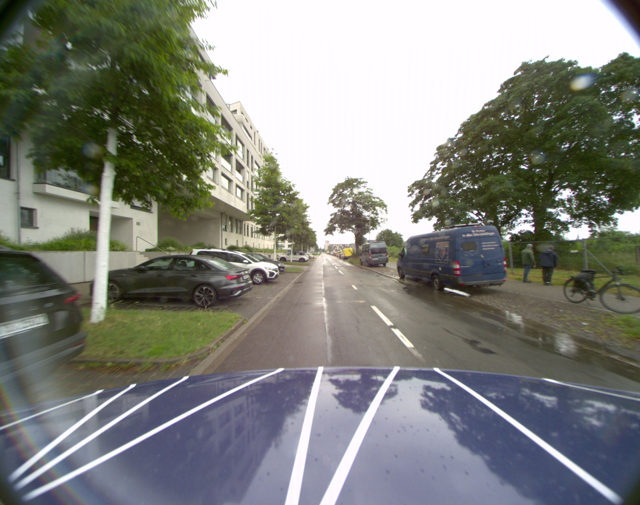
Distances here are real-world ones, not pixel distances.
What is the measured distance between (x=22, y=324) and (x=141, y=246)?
16672 millimetres

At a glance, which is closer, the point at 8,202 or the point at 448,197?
the point at 8,202

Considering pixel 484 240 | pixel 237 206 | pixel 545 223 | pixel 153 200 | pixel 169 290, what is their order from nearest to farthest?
1. pixel 153 200
2. pixel 169 290
3. pixel 484 240
4. pixel 545 223
5. pixel 237 206

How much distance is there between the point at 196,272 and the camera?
6.30 meters

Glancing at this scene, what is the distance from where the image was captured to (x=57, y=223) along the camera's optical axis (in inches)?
418

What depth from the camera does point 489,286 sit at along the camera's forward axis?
26.9ft

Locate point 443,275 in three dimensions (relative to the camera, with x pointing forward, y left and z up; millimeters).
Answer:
(9098, -4944, -838)

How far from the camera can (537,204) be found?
16.1m

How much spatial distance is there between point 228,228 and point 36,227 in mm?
21296

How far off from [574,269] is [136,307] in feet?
84.7

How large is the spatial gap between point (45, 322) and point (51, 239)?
12.8 meters

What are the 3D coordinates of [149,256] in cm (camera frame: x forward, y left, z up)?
(1473, 1124, -6)

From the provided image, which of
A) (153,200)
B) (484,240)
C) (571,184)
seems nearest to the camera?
(153,200)

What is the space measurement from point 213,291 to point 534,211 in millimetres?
21512

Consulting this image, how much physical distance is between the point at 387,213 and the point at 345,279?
76.3ft

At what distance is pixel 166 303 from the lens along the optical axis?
612 cm

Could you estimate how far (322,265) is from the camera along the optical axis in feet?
92.5

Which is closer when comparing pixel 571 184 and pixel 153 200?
pixel 153 200

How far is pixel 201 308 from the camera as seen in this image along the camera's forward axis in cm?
624

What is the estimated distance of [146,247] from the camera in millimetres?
15921

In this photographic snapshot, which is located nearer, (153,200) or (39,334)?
(39,334)

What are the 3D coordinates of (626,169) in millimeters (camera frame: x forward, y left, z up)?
(13277, -18038, 5068)

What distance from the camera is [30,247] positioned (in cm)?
958
